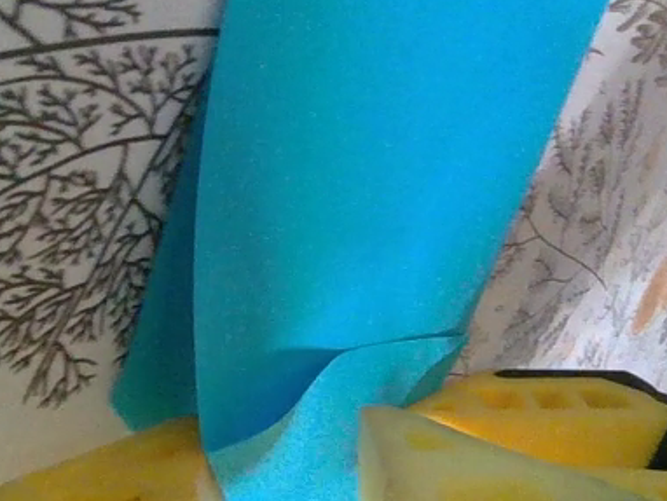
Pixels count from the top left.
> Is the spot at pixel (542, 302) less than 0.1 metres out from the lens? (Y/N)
N
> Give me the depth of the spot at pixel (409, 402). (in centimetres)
about 15.2 centimetres
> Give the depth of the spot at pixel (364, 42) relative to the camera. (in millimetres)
about 92 millimetres
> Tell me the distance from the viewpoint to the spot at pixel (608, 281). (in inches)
about 9.8 inches
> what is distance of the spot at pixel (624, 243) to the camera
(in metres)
about 0.243 metres
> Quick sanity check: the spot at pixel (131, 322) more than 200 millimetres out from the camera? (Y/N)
N
